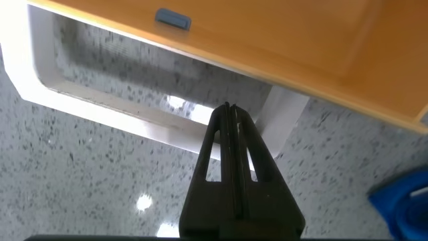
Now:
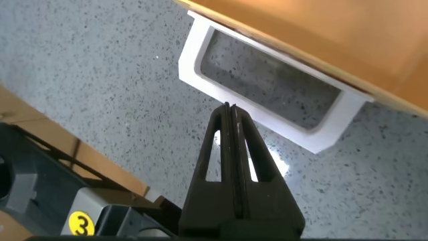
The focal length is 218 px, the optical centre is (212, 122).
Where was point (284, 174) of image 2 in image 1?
hidden
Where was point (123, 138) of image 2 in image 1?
[17, 226]
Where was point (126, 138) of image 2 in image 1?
[21, 226]
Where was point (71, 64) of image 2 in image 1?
out of view
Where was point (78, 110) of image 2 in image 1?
out of view
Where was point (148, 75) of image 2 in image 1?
[11, 167]
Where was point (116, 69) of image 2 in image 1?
out of view
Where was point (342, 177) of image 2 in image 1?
hidden
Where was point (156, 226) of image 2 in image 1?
out of view
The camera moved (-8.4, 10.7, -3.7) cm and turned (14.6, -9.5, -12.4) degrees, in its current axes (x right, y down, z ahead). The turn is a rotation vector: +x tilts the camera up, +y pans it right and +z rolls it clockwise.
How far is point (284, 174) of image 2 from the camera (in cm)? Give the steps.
In image 1: hidden, so can't triangulate
Estimated depth ~ 21.6 cm
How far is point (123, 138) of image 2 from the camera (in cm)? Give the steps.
In image 1: (17, 226)
Lens distortion: small
With the camera's turn undone = (17, 226) rotated by (-14.6, 9.5, 12.4) degrees = (32, 240)
Shift in y = 240 - 138 = 102 px
Pixels from centre = 240 - 122 = 118 px
Depth = (focal length * move down - pixels from centre * move ahead) / shift = (218 * 10.7 - 118 * (-3.7)) / 102 = (2332.6 - (-436.6)) / 102 = 2769.2 / 102 = 27.1 cm
